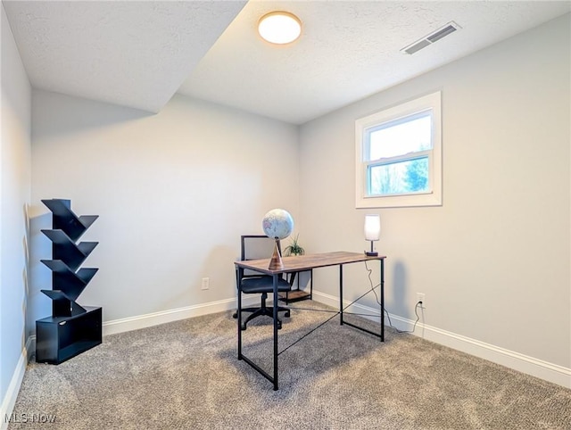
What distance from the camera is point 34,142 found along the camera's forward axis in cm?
234

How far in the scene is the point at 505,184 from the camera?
6.91ft

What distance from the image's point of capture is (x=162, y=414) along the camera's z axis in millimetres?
1529

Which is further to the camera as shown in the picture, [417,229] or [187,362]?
[417,229]

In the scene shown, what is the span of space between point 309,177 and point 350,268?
1.35 metres

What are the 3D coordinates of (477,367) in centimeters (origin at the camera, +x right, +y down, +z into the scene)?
(140, 110, 204)

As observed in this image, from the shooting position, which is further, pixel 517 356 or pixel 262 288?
pixel 262 288

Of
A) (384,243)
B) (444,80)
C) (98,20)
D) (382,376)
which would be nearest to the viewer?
(98,20)

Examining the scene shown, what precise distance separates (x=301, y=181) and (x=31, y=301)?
308 cm

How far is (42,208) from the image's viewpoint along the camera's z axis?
2.35m

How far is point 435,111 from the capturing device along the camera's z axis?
252 centimetres

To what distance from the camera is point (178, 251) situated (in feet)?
9.89

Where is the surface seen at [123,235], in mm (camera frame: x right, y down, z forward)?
(-1555, 193, 2707)

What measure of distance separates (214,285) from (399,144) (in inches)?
99.5

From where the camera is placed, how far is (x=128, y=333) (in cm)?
263

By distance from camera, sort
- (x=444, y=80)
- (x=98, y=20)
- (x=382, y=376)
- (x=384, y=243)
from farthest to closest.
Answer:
(x=384, y=243) > (x=444, y=80) > (x=382, y=376) > (x=98, y=20)

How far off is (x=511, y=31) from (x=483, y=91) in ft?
1.32

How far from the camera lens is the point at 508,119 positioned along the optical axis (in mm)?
2100

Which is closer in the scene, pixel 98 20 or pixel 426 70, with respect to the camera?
pixel 98 20

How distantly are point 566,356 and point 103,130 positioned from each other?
157 inches

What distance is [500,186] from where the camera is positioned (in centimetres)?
213

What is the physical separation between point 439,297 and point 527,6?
216 centimetres

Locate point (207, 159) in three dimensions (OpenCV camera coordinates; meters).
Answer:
(-0.89, -0.64, 3.21)
